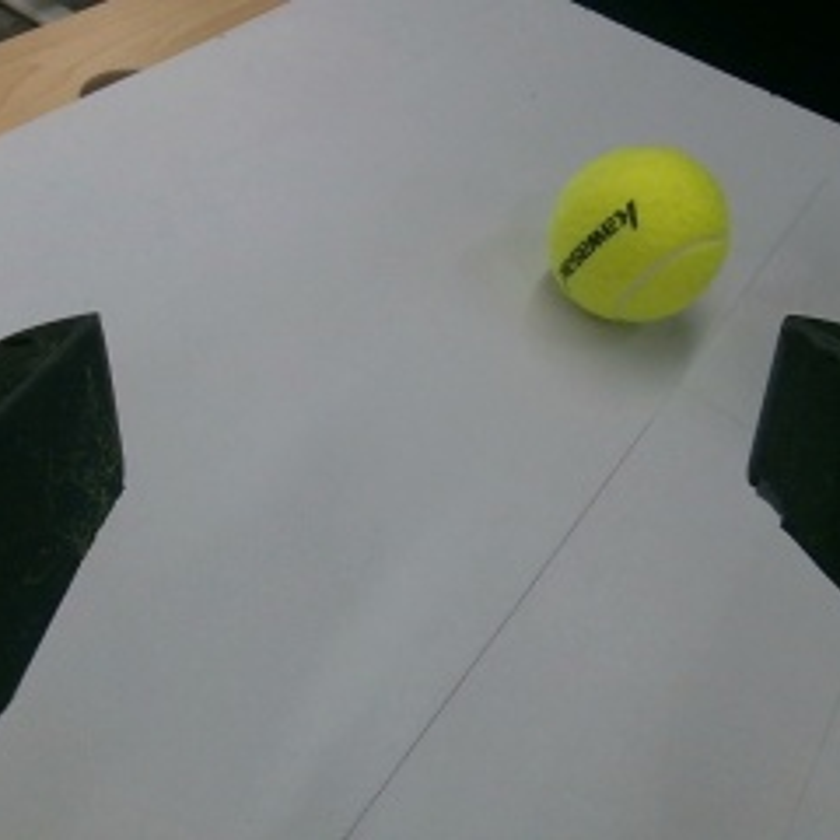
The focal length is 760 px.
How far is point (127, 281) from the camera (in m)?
0.29
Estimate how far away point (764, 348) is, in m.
0.32
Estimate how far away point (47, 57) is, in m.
0.42
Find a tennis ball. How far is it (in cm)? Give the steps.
Position in the image: (642, 229)
Endpoints: (551, 234), (729, 234)
Size in the image = 729 − 551 = 178 px
Physical size ≈ 6.3 cm
Distance from the camera = focal length × physical size / size in the image = 760 × 6.3 / 178 = 26.9 cm
